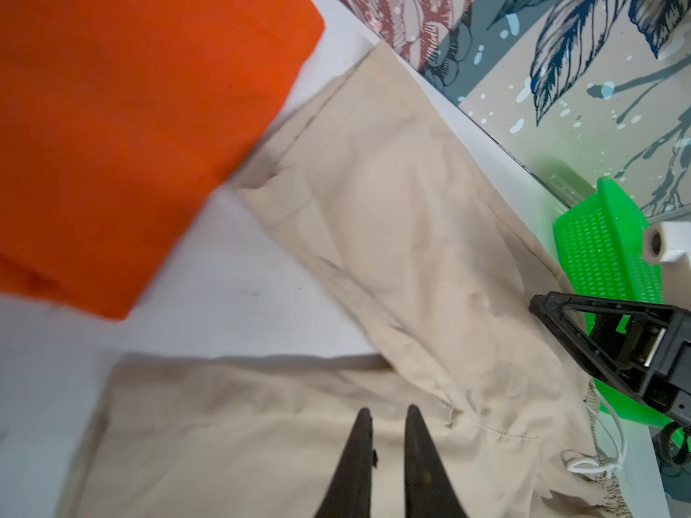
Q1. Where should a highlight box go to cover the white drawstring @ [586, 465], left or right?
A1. Right

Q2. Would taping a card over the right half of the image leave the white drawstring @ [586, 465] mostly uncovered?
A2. No

